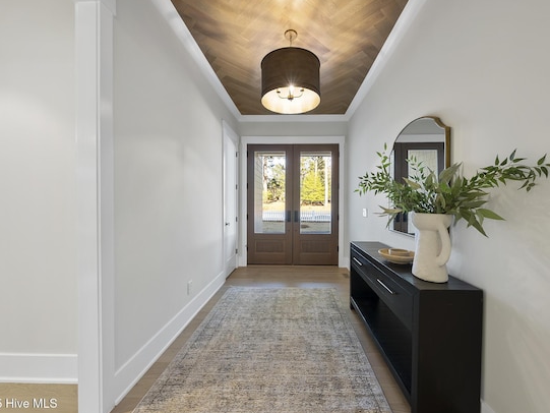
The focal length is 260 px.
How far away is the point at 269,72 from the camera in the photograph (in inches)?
89.2

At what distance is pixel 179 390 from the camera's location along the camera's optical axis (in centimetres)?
171

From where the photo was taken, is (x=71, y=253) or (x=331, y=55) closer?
(x=71, y=253)

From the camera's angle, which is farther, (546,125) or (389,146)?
(389,146)

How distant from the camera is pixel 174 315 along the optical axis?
2.37 meters

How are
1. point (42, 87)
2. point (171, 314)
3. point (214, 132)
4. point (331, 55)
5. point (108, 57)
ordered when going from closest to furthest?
point (108, 57)
point (42, 87)
point (171, 314)
point (331, 55)
point (214, 132)

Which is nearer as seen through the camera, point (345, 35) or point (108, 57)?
point (108, 57)

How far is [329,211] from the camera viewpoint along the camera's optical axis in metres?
4.89

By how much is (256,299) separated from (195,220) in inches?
49.6

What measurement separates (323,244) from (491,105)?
12.7 feet

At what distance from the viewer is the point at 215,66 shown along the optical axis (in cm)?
309

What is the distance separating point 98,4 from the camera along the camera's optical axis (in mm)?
1473

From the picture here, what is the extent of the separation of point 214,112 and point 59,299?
2.65m

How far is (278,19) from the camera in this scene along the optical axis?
229cm

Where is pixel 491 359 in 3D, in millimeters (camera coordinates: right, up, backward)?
(1087, -765, -1217)

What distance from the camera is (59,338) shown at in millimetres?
1810

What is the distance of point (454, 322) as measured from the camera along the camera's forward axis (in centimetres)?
127

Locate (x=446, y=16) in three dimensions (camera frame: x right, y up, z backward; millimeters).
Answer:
(1142, 1255, -1618)

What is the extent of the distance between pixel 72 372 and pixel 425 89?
3231 millimetres

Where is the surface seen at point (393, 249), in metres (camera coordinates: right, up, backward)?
(1.01, -0.36, -2.09)

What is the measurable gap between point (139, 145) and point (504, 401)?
2539mm

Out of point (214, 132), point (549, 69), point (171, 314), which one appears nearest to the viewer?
point (549, 69)

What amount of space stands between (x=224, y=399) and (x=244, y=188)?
12.1ft
